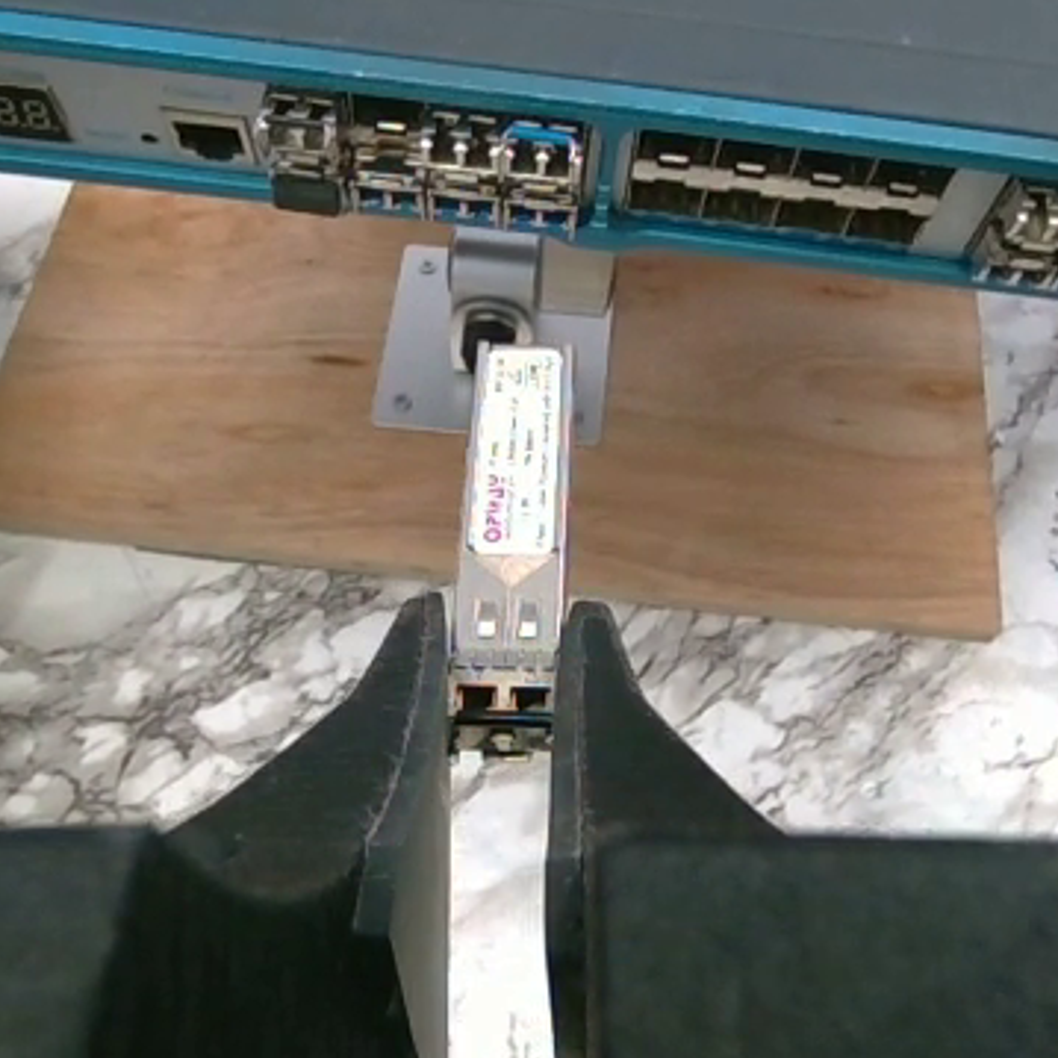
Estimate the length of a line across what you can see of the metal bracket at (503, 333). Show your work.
Actual size ≈ 9.9 cm
Endpoints: (391, 325), (608, 342)
Apparent size = √((608 - 391)² + (342 - 325)²) = 218 px
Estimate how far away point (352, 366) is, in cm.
51.5
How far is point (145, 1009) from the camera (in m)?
0.04
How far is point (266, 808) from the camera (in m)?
0.08
